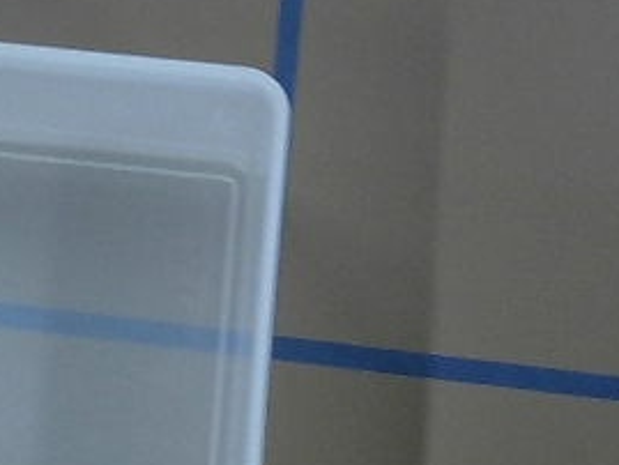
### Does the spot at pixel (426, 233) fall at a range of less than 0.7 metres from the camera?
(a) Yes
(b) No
a

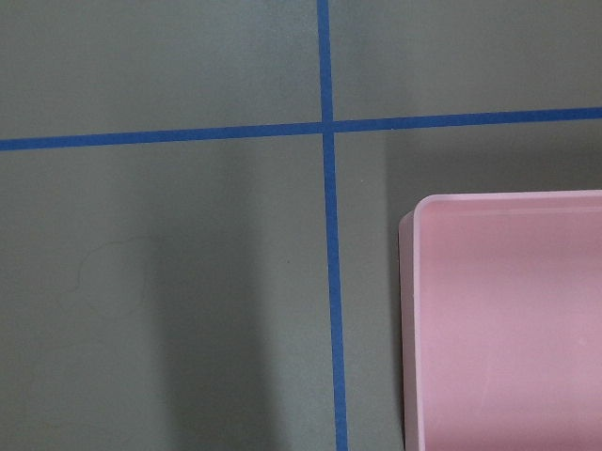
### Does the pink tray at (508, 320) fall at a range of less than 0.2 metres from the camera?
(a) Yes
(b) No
b

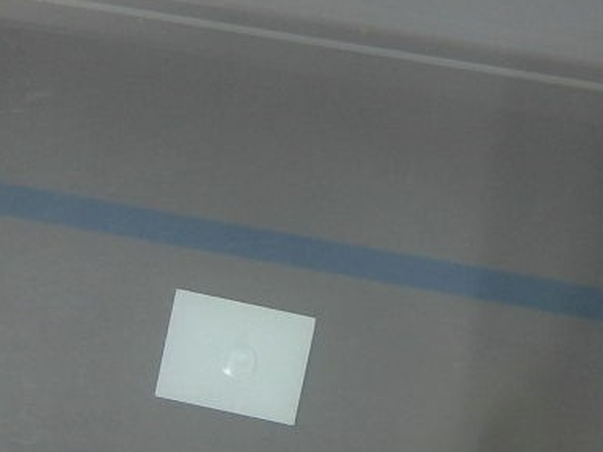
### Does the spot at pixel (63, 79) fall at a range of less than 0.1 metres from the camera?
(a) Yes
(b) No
b

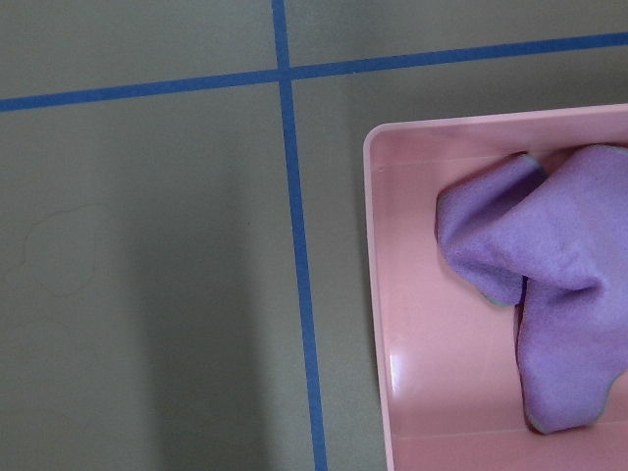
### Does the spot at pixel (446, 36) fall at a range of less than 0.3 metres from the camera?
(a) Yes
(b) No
b

